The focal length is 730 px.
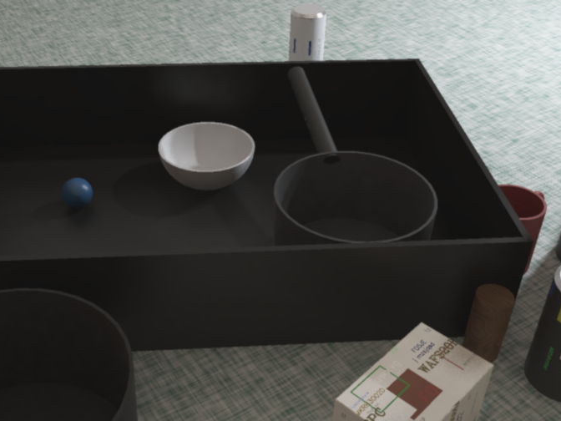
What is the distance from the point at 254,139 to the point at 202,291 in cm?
40.7

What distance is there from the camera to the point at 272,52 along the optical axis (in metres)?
1.297

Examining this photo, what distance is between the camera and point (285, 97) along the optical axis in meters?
1.006

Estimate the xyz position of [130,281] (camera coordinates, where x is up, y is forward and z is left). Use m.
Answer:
(-0.065, 0.657, 0.136)

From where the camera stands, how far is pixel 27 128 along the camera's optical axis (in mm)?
989

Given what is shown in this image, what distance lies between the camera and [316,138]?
33.86 inches

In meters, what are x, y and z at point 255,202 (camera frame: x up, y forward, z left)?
(0.010, 0.916, 0.032)

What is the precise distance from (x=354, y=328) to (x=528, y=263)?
230 millimetres

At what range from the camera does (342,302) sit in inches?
27.56

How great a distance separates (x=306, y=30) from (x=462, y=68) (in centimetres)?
32.4

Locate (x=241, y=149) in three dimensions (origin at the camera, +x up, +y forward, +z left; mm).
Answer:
(80, 966, 51)

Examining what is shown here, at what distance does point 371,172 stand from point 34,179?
0.435 metres

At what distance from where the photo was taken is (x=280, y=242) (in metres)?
0.766

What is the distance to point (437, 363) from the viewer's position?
0.623 meters

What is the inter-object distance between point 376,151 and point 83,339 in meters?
0.539

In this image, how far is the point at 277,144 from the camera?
40.71 inches

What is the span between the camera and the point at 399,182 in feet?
2.735

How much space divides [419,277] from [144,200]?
0.379 metres
